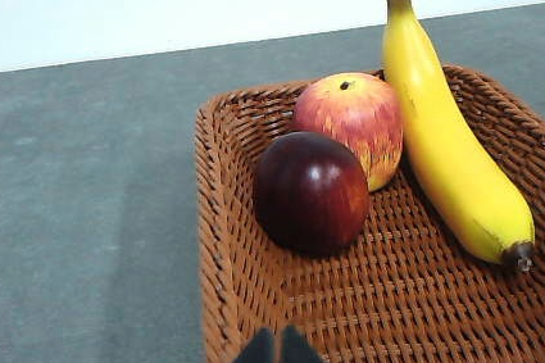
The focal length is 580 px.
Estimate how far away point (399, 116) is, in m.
0.354
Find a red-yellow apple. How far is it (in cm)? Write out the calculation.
Location: (352, 121)
Edges: (313, 82), (401, 155)
Apparent span = sqrt((401 - 313)^2 + (155 - 82)^2) = 114 px
Real span: about 7.0 cm
Distance = focal length * real span / apparent span = 580 * 7.0 / 114 = 35.6 cm
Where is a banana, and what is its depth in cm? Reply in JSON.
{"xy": [448, 141], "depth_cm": 33.7}
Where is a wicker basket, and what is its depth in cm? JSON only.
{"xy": [243, 281], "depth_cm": 24.7}
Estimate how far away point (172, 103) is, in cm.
56.1
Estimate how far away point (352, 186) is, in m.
0.302
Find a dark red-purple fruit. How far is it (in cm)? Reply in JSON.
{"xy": [310, 190], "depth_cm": 29.6}
